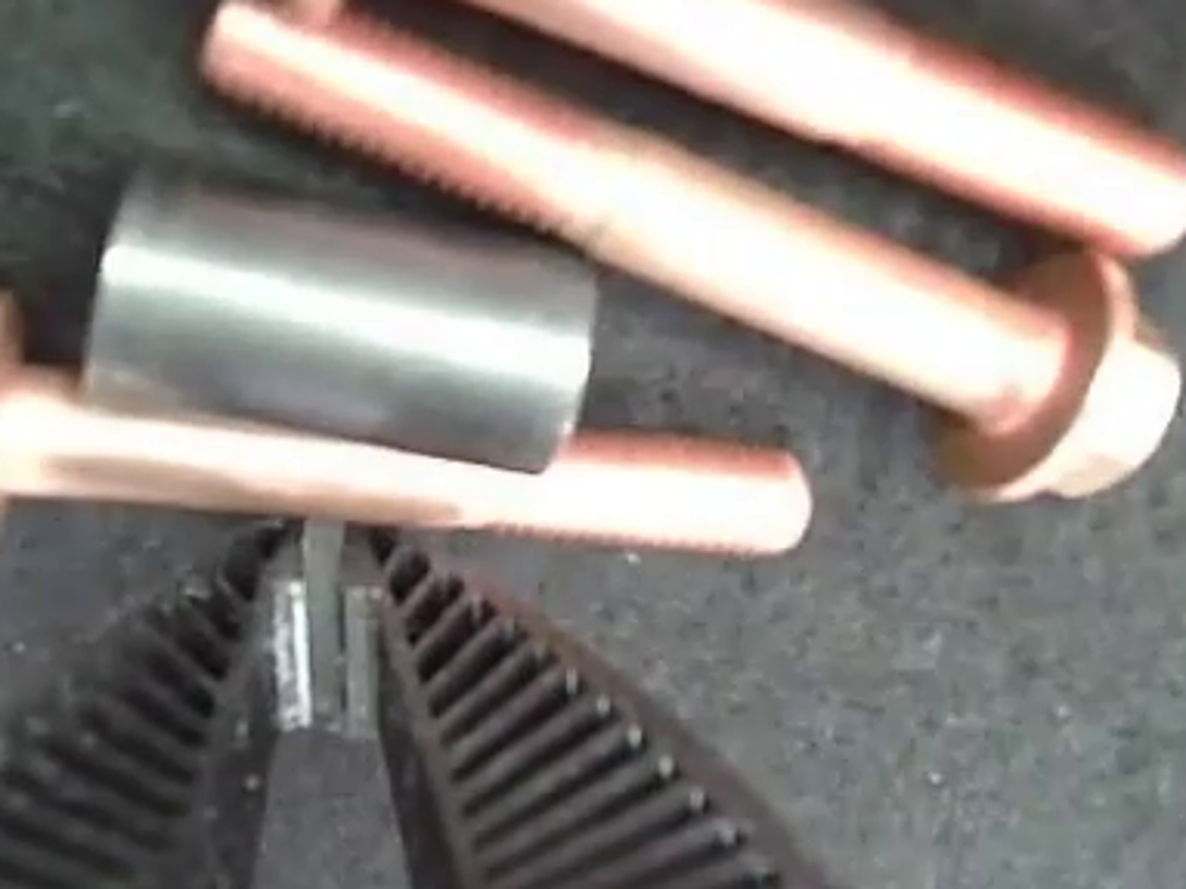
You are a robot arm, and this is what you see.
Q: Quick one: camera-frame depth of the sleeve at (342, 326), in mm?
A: 110
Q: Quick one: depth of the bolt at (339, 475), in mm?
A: 120
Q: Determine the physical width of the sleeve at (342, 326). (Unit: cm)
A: 1.8
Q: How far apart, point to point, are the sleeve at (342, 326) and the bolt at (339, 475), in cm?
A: 1.6
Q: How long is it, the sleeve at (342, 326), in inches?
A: 1.5
